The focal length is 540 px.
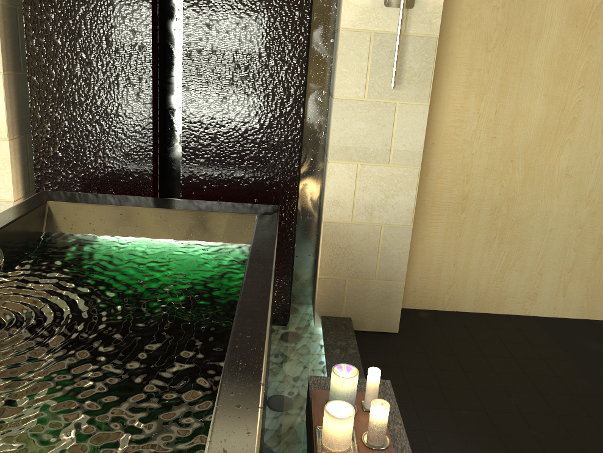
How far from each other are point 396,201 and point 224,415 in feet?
6.21

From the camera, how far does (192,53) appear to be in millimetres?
2524

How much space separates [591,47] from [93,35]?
2.51 m

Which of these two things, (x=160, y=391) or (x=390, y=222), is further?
(x=390, y=222)

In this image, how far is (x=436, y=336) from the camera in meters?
2.97

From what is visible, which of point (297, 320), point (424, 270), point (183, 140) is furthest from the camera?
point (424, 270)

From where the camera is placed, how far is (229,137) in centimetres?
264

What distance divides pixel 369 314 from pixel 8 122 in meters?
2.06

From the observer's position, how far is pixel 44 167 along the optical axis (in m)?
2.67

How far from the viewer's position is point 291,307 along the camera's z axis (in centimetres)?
315

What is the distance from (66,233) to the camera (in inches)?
88.2

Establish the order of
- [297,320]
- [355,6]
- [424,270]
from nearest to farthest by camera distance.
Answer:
[355,6], [297,320], [424,270]

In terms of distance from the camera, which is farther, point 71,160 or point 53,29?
point 71,160

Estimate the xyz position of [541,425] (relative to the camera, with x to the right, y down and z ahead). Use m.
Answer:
(1.01, 0.83, 2.28)

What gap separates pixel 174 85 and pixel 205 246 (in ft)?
3.52

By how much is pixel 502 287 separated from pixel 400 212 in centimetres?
96

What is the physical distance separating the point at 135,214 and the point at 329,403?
1.14 metres

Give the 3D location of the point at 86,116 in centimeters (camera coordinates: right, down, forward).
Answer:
(-104, -53, 260)

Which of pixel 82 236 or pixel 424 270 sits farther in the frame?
pixel 424 270

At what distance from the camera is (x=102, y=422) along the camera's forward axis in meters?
1.15

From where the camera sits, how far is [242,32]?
2.50 metres

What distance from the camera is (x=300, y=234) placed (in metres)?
3.10

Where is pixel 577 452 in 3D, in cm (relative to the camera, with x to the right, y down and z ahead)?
(108, 89, 213)
